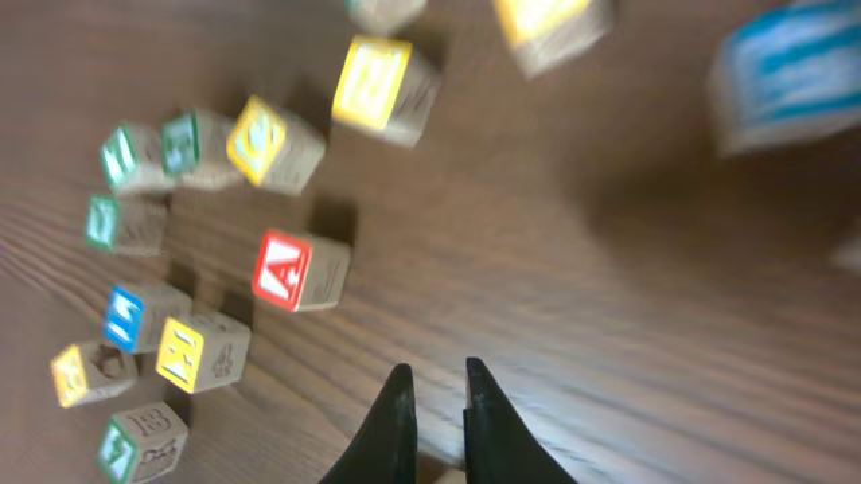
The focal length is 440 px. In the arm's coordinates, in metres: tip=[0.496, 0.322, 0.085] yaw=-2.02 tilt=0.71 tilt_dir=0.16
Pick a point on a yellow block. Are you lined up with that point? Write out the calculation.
Yellow block: pixel (378, 58)
Where the gripper would land if lowered vertically: (525, 354)
Gap right in the image ≈ -0.047 m
Gap up in the image ≈ 0.118 m
Image right, in the arm's axes = (cos(yaw), sin(yaw)) = (cos(-2.02), sin(-2.02)) = (-0.434, -0.901)
Image up, in the arm's axes = (-sin(yaw), cos(yaw)) = (0.901, -0.434)
Move = gap right × image right + gap up × image up = -0.047 × (-0.434, -0.901) + 0.118 × (0.901, -0.434) = (0.127, -0.009) m
Goal = tip + move = (0.496, 0.322) + (0.127, -0.009) = (0.623, 0.313) m
Distance to move = √(0.127² + (-0.009)²) = 0.127 m
Lined up (within 0.02 m)? 0.127 ≥ 0.02, so no
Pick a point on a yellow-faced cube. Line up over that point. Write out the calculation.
Yellow-faced cube: pixel (205, 338)
Where the gripper would land if lowered vertically: (525, 354)
Gap right in the image ≈ -0.150 m
Gap up in the image ≈ 0.002 m
Image right, in the arm's axes = (cos(yaw), sin(yaw)) = (cos(-2.02), sin(-2.02)) = (-0.434, -0.901)
Image up, in the arm's axes = (-sin(yaw), cos(yaw)) = (0.901, -0.434)
Move = gap right × image right + gap up × image up = -0.150 × (-0.434, -0.901) + 0.002 × (0.901, -0.434) = (0.067, 0.134) m
Goal = tip + move = (0.496, 0.322) + (0.067, 0.134) = (0.563, 0.456) m
Distance to move = √(0.067² + 0.134²) = 0.150 m
Lined up before the move (within 0.02 m)? 0.150 ≥ 0.02, so no
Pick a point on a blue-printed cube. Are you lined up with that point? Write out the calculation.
Blue-printed cube: pixel (141, 304)
Where the gripper would land if lowered vertically: (525, 354)
Gap right in the image ≈ -0.201 m
Gap up in the image ≈ 0.018 m
Image right, in the arm's axes = (cos(yaw), sin(yaw)) = (cos(-2.02), sin(-2.02)) = (-0.434, -0.901)
Image up, in the arm's axes = (-sin(yaw), cos(yaw)) = (0.901, -0.434)
Move = gap right × image right + gap up × image up = -0.201 × (-0.434, -0.901) + 0.018 × (0.901, -0.434) = (0.103, 0.173) m
Goal = tip + move = (0.496, 0.322) + (0.103, 0.173) = (0.599, 0.495) m
Distance to move = √(0.103² + 0.173²) = 0.201 m
Lined up (within 0.02 m)? 0.201 ≥ 0.02, so no
